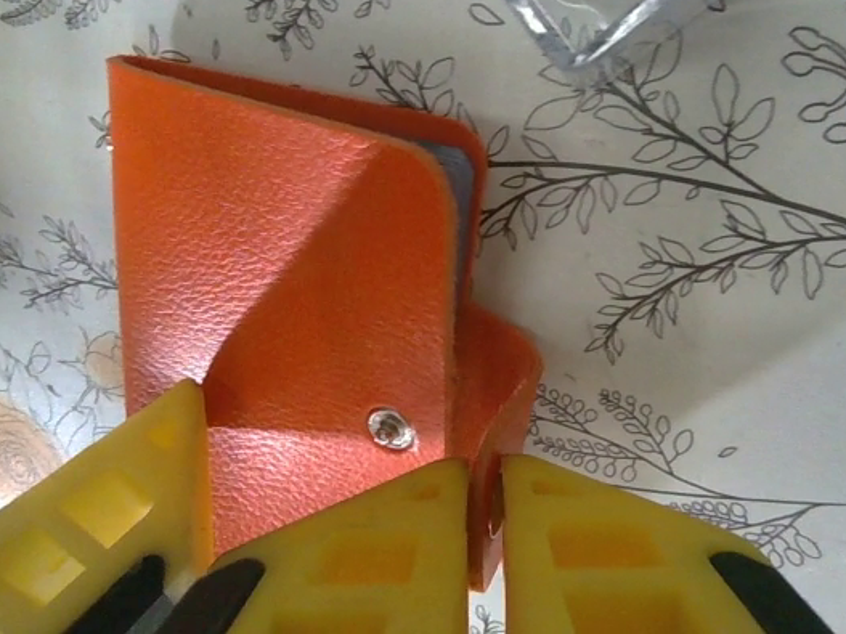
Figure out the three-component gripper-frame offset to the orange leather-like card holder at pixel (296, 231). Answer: left by 0.028 m; up by 0.034 m; forward by 0.018 m
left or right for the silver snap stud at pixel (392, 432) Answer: left
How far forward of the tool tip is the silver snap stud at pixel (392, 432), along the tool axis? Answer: about 0.011 m
